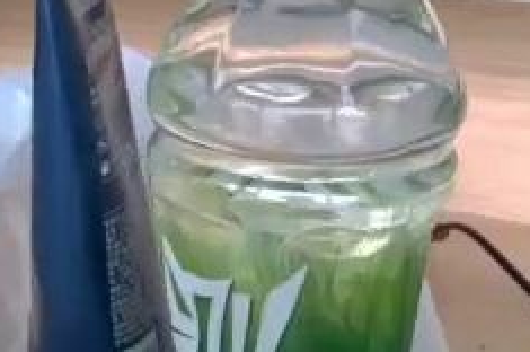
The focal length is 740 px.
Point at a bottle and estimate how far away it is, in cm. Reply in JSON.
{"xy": [305, 84], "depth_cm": 14.4}
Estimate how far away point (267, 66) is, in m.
0.147
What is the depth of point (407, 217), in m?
0.155
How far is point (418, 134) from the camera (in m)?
0.147
